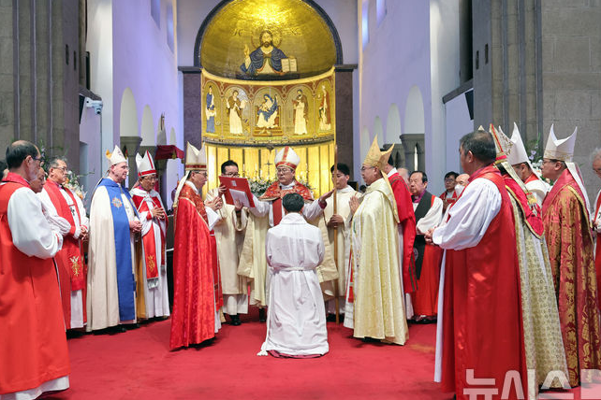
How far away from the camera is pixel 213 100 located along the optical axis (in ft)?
64.4

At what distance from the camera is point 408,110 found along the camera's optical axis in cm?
1319

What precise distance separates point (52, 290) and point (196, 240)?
185 cm

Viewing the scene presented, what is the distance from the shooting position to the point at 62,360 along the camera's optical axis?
3.73 metres

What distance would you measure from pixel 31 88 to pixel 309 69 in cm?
1401

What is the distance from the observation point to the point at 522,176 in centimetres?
518

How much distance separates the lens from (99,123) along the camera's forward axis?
10345mm

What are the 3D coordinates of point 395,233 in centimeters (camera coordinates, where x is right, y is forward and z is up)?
(89, 576, -31)

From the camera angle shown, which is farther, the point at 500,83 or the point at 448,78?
the point at 448,78

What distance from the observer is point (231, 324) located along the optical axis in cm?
662

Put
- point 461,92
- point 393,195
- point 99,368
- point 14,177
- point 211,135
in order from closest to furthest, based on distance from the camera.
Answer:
point 14,177, point 99,368, point 393,195, point 461,92, point 211,135

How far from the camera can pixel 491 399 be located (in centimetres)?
344

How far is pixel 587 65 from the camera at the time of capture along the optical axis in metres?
7.18

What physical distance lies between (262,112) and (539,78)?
14.0 m

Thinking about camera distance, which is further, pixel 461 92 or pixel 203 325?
pixel 461 92

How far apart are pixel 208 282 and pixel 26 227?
2202mm

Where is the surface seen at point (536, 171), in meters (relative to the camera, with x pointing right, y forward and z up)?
(2.32, 6.06, 0.28)

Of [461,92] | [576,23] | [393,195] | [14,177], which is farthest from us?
[461,92]

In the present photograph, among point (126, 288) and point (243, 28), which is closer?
point (126, 288)

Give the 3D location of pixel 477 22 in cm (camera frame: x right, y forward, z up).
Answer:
(238, 829, 238)

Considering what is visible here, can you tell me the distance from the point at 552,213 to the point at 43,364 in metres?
3.72

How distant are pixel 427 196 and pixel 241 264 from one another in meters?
2.25

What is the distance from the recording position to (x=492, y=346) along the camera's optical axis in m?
3.49
